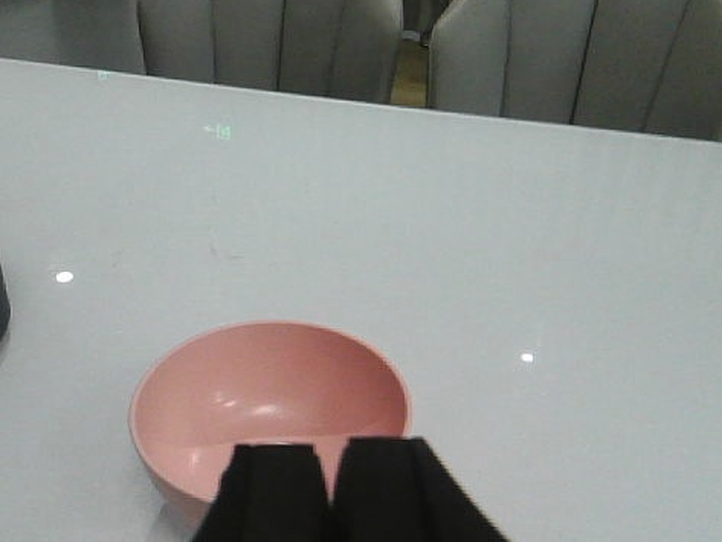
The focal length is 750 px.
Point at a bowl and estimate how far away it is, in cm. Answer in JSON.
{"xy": [248, 382], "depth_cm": 40.8}
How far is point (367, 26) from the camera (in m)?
1.23
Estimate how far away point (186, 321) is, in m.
0.51
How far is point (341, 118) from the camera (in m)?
0.85
